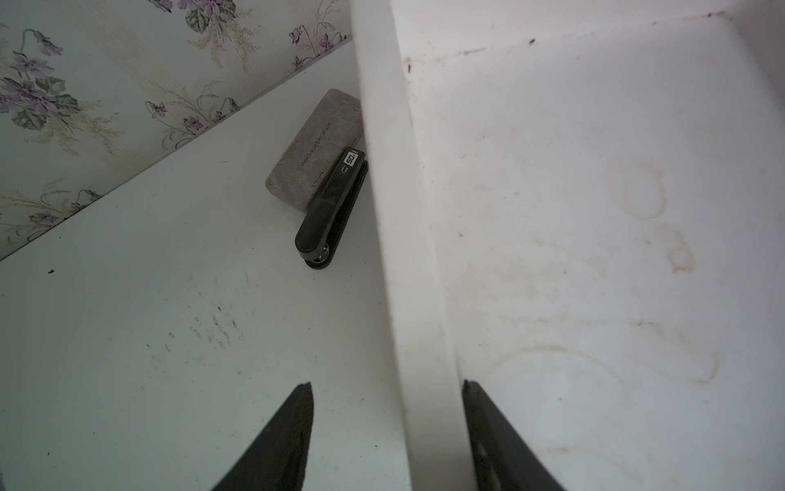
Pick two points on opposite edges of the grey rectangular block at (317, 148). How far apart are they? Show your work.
Actual size: about 6.4 cm
Edges: (297, 134), (335, 161)
Size in pixels = sqrt((335 - 297)^2 + (161 - 134)^2) = 47 px
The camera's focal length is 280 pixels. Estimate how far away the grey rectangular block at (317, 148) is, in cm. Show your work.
Distance = focal length * actual size / size in pixels = 280 * 6.4 / 47 = 38.1 cm
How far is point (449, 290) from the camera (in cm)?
10.4
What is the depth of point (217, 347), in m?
0.34
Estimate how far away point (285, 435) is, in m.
0.07
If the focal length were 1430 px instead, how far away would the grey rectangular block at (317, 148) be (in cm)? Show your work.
Distance = focal length * actual size / size in pixels = 1430 * 6.4 / 47 = 194.7 cm
